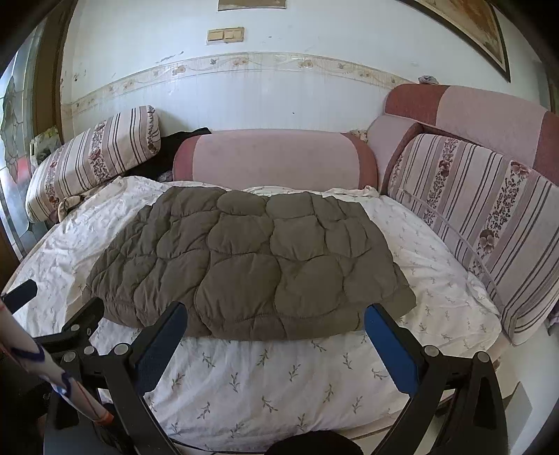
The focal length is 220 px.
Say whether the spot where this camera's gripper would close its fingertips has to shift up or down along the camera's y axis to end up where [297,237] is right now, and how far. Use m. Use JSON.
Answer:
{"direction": "up", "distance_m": 0.043}

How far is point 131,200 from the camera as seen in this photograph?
639mm

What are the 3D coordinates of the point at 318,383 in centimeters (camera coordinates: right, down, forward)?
(5.4, 18.2, 22.7)

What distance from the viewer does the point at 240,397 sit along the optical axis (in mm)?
209

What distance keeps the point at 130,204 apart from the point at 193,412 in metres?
0.684

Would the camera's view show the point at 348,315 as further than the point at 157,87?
No

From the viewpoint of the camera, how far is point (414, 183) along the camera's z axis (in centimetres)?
63.7

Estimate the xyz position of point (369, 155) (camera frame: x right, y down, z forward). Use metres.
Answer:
(0.392, -0.363, 0.792)

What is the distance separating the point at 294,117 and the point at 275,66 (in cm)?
28.2

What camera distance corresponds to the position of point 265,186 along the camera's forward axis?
74.2 cm

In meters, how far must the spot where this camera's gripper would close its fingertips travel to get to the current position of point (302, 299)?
0.139

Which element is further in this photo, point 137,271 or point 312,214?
point 312,214

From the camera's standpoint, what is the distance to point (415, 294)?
1.187 feet

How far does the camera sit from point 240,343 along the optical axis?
272mm

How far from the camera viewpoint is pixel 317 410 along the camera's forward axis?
0.647 feet

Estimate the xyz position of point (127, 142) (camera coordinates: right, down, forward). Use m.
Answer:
(-0.570, -0.381, 0.614)

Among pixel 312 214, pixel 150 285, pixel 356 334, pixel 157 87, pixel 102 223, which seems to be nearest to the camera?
pixel 150 285

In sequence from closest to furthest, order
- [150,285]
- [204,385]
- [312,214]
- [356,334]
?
1. [204,385]
2. [150,285]
3. [356,334]
4. [312,214]

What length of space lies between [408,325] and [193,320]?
33.9 cm

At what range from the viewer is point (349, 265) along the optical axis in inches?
12.50

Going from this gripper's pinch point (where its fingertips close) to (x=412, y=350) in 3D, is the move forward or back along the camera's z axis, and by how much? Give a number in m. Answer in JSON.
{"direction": "back", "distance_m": 0.064}

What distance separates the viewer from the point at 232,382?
224 millimetres

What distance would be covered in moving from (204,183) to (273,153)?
27.0 cm

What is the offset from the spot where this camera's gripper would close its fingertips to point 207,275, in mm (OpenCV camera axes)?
(-89, 8, 135)

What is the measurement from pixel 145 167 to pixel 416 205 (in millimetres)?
1060

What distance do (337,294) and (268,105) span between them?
0.932 metres

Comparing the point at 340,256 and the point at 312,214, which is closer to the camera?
the point at 340,256
